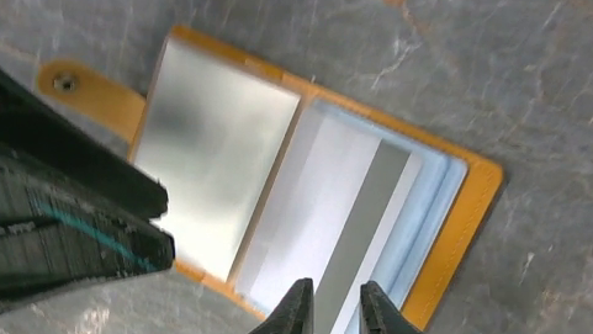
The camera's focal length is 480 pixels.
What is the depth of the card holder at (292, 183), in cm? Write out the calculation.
Actual size ≈ 19.0 cm
Opposite edges: (46, 66), (448, 281)
Apparent size = √((448 − 46)² + (281 − 66)²) = 456 px
Depth = focal length × actual size / apparent size = 480 × 19.0 / 456 = 20.0 cm
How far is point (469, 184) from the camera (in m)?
0.184
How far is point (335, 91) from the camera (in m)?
0.205
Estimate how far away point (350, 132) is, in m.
0.197
